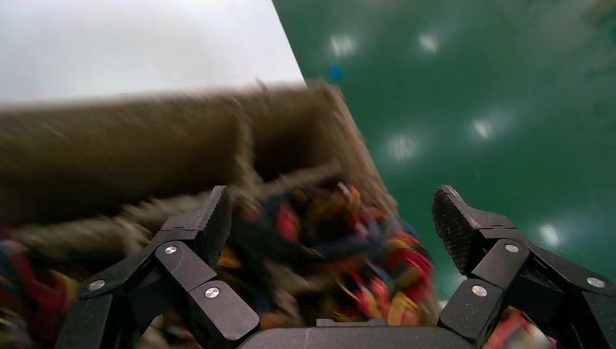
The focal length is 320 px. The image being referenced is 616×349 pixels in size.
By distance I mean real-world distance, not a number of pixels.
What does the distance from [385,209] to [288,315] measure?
0.127 m

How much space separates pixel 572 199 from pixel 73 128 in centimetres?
224.4

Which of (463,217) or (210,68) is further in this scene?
(210,68)

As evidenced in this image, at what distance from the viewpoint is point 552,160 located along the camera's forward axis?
1.835m

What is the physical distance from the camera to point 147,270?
98 mm

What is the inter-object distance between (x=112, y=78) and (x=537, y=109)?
228.6cm

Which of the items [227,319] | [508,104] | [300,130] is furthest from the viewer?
[508,104]

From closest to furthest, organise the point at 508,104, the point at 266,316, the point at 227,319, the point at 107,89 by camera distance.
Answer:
the point at 227,319, the point at 266,316, the point at 107,89, the point at 508,104

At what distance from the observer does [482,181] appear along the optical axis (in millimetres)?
1643

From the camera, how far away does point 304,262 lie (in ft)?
0.841

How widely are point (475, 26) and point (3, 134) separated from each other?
8.425 ft

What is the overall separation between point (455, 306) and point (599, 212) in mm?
2338

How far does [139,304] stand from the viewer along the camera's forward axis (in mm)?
93

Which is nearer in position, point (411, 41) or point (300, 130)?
point (300, 130)

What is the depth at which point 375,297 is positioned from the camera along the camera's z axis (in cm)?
24.1

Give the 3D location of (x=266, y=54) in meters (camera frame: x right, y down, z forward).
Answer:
(-0.098, -0.277, 0.708)

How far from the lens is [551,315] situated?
0.306 ft

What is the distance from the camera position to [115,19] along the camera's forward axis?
24.34 inches

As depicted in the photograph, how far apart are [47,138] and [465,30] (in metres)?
2.455

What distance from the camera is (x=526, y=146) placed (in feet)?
5.986

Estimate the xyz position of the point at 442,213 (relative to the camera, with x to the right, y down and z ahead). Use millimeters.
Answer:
(59, 16, 141)

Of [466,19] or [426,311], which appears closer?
[426,311]

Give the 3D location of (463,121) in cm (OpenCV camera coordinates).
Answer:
(86.7, -32.0, 177.8)
